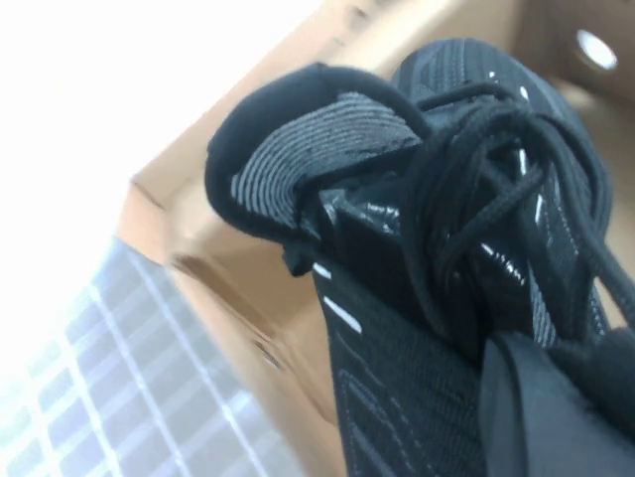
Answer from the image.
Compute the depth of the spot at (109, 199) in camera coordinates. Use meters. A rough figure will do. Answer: 0.55 m
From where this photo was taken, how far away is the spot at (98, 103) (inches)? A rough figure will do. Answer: 19 in
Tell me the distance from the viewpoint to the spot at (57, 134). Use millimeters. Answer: 483 mm
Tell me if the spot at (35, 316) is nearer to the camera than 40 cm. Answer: Nope
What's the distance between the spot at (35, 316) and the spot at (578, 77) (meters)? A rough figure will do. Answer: 0.51 m
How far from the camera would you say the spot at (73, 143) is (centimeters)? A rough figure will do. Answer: 50 cm
